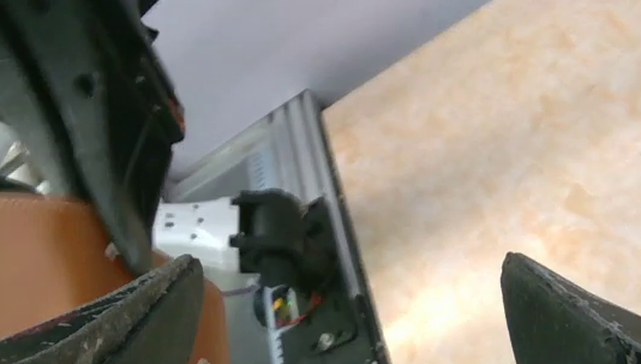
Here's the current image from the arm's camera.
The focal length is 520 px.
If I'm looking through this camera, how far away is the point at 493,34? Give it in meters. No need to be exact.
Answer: about 0.65 meters
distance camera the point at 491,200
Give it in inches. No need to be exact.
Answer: about 22 inches
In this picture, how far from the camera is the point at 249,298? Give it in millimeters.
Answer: about 686 millimeters
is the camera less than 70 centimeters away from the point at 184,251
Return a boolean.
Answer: true
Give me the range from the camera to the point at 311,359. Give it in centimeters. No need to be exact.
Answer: about 58 centimeters
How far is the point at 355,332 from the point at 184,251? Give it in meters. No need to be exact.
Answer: about 0.20 meters
